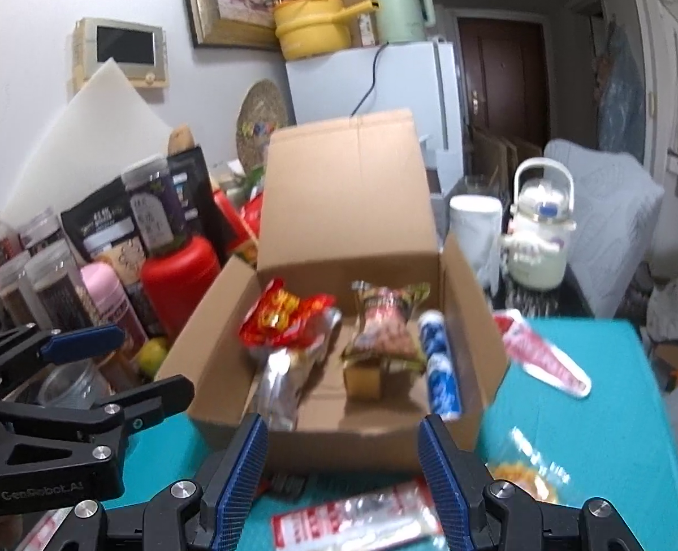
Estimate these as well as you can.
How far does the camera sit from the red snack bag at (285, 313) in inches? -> 15.2
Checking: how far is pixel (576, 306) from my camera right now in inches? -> 17.0
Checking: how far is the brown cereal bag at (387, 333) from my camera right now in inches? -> 11.8
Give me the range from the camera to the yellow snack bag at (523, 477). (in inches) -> 8.2
